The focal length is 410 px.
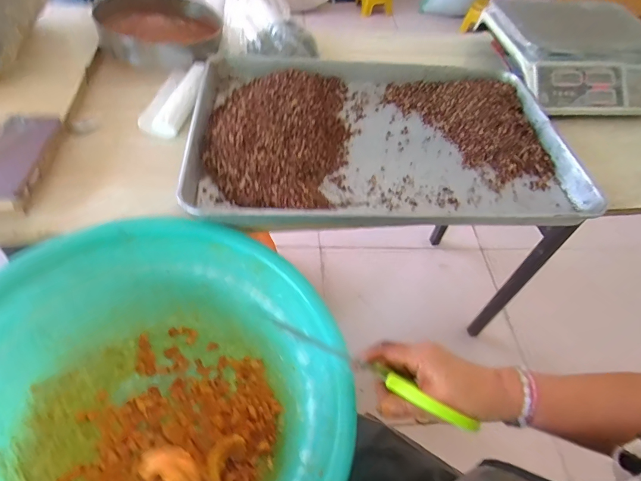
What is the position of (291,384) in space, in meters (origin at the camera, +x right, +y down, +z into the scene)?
(-0.040, 0.199, 0.564)

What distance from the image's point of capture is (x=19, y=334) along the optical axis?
47.7 centimetres

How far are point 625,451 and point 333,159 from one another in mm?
501

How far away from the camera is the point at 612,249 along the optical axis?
1211mm

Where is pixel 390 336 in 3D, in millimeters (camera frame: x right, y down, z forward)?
(230, 316, 1351)

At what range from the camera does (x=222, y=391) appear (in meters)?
0.581

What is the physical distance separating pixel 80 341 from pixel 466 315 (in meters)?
1.139

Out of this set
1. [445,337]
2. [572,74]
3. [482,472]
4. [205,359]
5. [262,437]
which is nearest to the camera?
[482,472]

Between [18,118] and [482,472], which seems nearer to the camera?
[482,472]

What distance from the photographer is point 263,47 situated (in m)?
0.772

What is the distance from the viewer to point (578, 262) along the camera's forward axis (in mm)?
1255

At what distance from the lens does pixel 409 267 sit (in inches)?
55.22

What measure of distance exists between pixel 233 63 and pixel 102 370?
0.555 m

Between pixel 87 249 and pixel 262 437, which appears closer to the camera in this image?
pixel 87 249

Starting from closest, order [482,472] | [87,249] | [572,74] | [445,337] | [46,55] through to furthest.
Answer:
1. [482,472]
2. [87,249]
3. [46,55]
4. [572,74]
5. [445,337]

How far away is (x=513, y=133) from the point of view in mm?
712

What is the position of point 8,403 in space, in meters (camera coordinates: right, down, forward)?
(-0.362, 0.190, 0.475)

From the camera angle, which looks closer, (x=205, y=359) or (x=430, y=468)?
(x=430, y=468)

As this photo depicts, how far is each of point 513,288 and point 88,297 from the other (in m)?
1.029

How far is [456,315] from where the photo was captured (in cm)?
134.7

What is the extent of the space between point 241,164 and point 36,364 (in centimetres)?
36.6

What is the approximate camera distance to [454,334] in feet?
4.322

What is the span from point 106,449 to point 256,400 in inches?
7.57
